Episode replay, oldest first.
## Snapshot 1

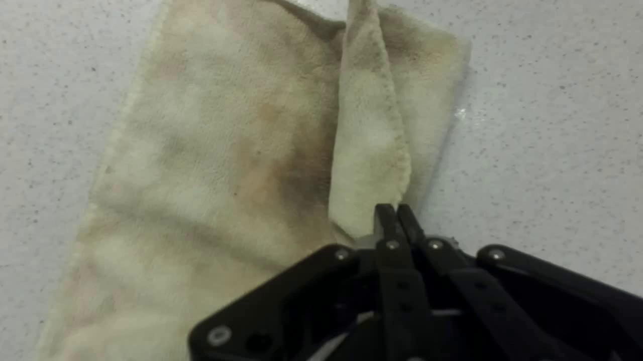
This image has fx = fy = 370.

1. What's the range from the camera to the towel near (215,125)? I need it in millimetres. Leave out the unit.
215
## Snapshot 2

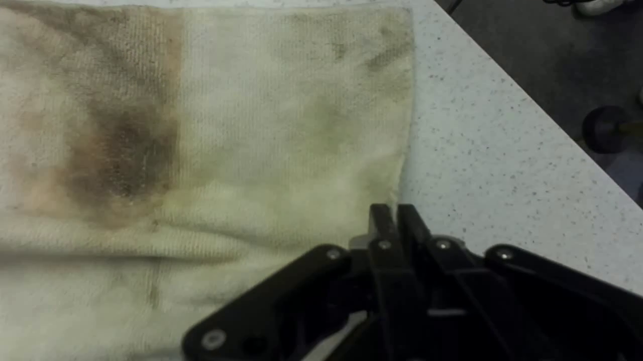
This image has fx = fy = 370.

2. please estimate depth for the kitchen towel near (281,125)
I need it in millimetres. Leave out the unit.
203
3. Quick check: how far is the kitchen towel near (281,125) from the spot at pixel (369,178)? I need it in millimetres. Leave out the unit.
56
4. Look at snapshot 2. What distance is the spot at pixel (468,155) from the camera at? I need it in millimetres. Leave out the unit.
205
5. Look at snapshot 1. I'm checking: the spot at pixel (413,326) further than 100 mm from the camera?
no
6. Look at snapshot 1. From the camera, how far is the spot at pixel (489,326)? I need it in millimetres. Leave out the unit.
82
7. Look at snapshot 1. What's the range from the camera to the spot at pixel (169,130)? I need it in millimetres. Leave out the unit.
217
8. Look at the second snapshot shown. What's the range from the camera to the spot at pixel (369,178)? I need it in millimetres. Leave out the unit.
200
